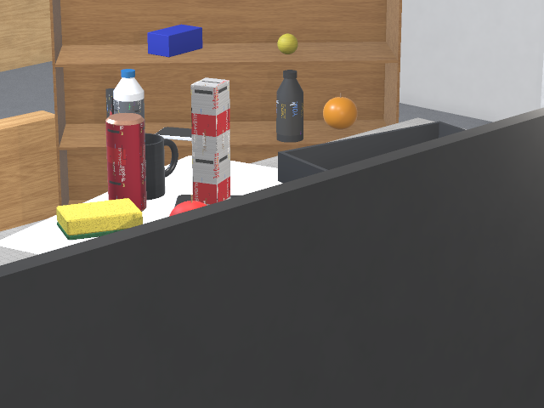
What's the distance between the box at pixel x=211, y=140 and the sponge at pixel x=97, y=218 in cm? Format: JSON
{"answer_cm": 18}
Can you estimate how far the can at pixel x=127, y=158 is from the surface at x=172, y=404 in cm? Format: JSON
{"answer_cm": 81}
please estimate depth for the can at pixel x=127, y=158
Use cm. Format: JSON
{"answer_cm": 201}
So how much further back is the surface at x=127, y=6 than the surface at x=172, y=404, then in cm? Format: JSON
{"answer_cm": 197}
How far into the scene is the sponge at pixel x=97, y=218, counting from the camera in cm? Format: JSON
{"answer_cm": 194}
Find the distance between the box at pixel x=211, y=140 and the camera. Use cm. Format: JSON
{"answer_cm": 194}
Depth reading at the surface at x=357, y=144 in cm? Format: JSON
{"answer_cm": 225}
